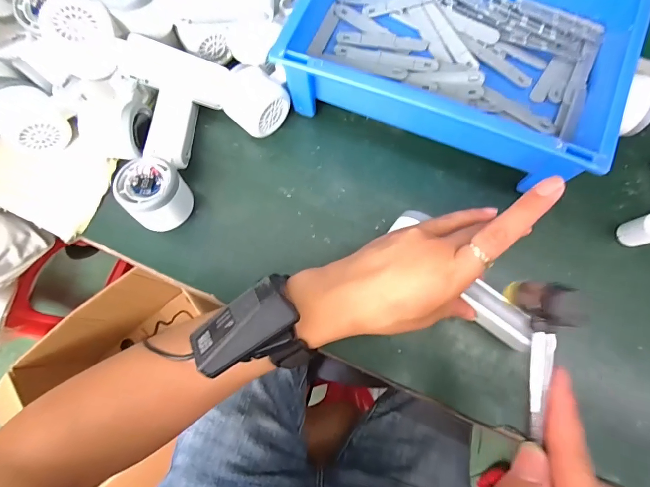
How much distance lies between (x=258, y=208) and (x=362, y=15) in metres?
0.240

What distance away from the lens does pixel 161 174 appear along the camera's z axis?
0.335 meters

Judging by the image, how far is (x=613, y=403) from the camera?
311 mm

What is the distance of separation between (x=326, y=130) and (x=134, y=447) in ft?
1.115

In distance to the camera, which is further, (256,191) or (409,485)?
(409,485)

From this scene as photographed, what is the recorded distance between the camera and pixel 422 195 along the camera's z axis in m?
0.376

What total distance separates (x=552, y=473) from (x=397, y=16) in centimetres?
42.3

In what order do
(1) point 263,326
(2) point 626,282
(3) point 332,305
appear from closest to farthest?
(1) point 263,326
(3) point 332,305
(2) point 626,282

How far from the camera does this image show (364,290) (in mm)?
249

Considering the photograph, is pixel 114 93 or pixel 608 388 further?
pixel 114 93

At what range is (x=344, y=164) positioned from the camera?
0.386m

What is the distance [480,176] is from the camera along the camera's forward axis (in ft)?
1.201

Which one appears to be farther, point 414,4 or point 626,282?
point 414,4

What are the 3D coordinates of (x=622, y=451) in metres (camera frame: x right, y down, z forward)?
(0.257, 0.179, 0.303)

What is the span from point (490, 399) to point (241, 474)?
300mm

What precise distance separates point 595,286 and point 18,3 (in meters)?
0.656

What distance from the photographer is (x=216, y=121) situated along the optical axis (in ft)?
1.297

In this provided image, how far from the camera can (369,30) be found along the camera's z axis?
0.380 meters

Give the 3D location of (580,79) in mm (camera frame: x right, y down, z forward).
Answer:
(257, -165, 354)

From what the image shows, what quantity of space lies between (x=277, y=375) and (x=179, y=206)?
0.263m

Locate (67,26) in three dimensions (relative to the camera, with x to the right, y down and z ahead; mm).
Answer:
(-232, -196, 317)

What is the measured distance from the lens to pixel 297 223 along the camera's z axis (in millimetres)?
372

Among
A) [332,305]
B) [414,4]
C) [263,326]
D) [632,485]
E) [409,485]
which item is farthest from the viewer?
[409,485]
